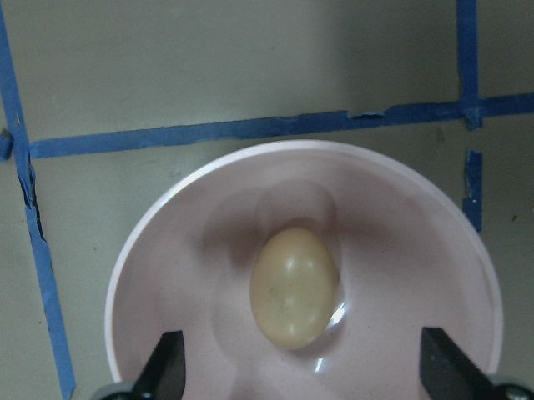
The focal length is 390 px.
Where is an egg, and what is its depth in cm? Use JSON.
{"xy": [295, 275], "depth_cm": 17.8}
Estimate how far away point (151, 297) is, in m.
0.171
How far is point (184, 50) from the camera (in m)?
0.196
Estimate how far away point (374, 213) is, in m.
0.184
